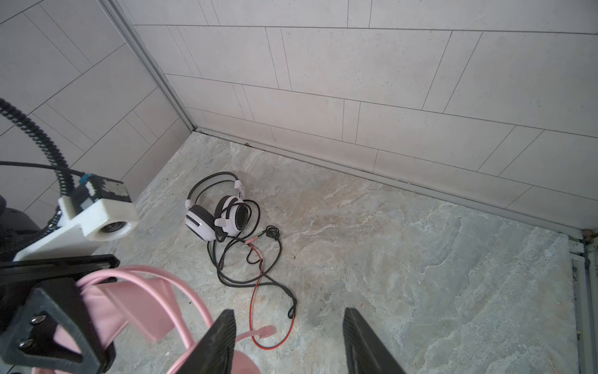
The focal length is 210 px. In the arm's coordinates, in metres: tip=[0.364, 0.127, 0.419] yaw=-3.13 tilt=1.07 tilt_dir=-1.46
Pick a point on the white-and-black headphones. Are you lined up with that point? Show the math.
White-and-black headphones: pixel (227, 222)
Where the gripper would land, going straight down: (322, 345)
Gap right in the image: about -0.204 m
Gap up in the image: about 0.237 m
Image right, in the arm's axes = (cos(yaw), sin(yaw)) = (cos(-3.13), sin(-3.13)) = (-1.000, -0.012)
Image up, in the arm's axes = (-sin(yaw), cos(yaw)) = (0.012, -1.000)
Move = gap right * image right + gap up * image up = -0.204 * (-1.000, -0.012) + 0.237 * (0.012, -1.000) = (0.207, -0.235) m
New position = tip + move = (0.364, 0.127) + (0.207, -0.235) = (0.571, -0.108) m
Length of the move = sqrt(0.207^2 + (-0.235)^2) = 0.313 m
Lined up (within 0.02 m)? 0.313 >= 0.02, so no
